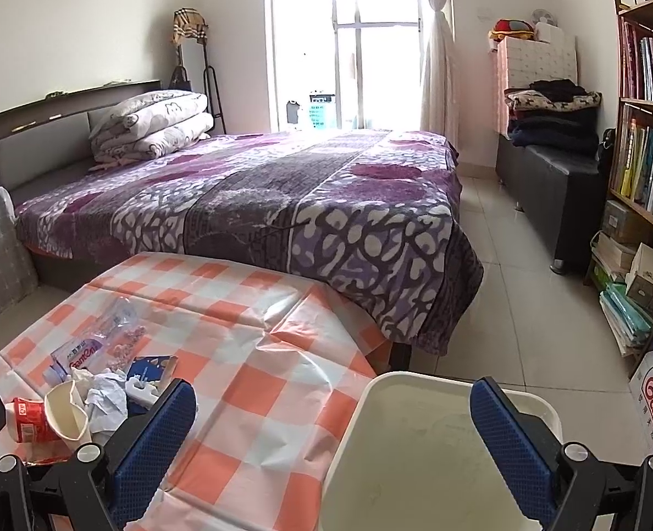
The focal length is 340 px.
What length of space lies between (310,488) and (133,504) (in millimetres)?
219

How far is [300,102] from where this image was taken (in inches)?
106.19

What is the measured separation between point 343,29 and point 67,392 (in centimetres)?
281.5

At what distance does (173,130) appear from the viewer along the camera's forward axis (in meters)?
1.76

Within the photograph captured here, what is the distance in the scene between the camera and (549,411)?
0.944ft

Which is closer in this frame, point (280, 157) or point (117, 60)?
point (280, 157)

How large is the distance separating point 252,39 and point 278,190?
2.44m

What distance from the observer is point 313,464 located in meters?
0.26

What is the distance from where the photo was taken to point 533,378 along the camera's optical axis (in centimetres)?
64.8

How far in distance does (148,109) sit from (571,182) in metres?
2.03

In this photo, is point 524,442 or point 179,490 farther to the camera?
point 179,490

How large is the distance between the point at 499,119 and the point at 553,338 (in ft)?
5.70

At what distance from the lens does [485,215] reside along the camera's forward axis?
1607 mm

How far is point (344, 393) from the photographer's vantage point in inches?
13.64

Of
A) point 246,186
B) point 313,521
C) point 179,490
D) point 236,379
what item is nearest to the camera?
point 313,521

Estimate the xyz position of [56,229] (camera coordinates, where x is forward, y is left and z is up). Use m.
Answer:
(0.915, 0.956, 0.146)

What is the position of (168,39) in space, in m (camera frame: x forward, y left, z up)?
(2.169, 1.334, 1.927)

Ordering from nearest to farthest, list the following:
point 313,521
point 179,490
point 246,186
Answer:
1. point 313,521
2. point 179,490
3. point 246,186

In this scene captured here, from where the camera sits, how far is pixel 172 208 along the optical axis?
0.73 meters

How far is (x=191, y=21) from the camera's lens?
214.0cm

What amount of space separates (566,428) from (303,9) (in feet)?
10.17

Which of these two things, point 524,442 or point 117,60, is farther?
point 117,60

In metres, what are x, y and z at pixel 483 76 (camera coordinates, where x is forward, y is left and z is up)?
(1.973, -1.106, 1.380)
